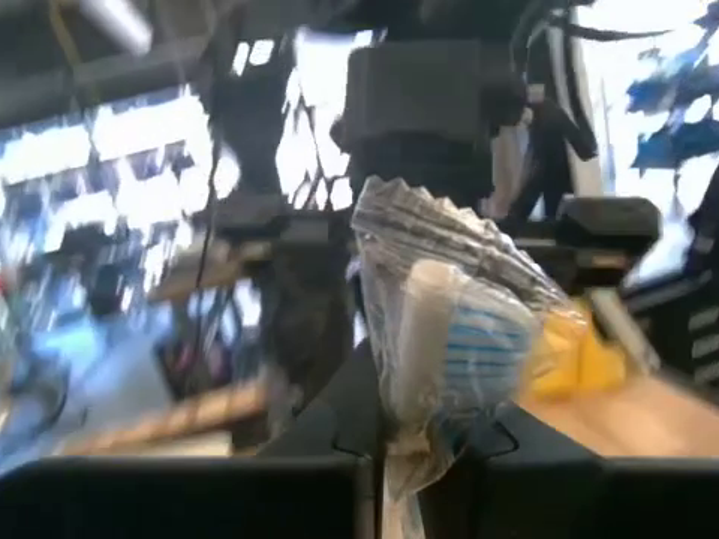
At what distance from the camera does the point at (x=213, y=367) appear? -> 2.37 metres
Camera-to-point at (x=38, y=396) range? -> 2.78 metres
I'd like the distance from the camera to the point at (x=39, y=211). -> 3.50 metres
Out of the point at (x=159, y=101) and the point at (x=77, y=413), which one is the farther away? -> the point at (x=159, y=101)
